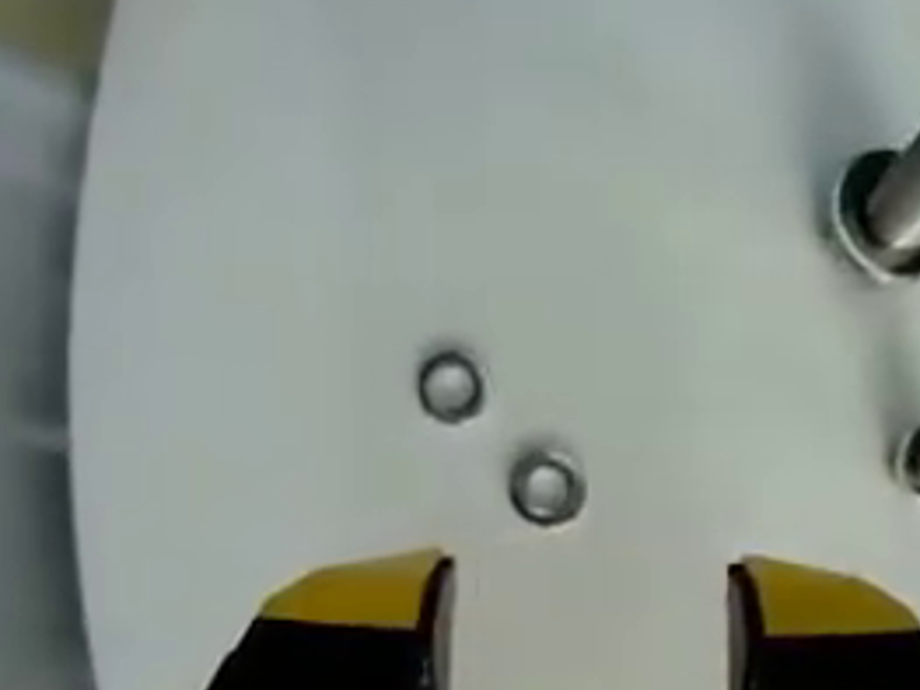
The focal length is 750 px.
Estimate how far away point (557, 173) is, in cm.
21.0
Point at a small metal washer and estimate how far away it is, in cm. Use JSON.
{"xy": [543, 474], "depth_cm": 18.3}
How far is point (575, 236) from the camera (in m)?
0.20
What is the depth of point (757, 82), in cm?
21.5
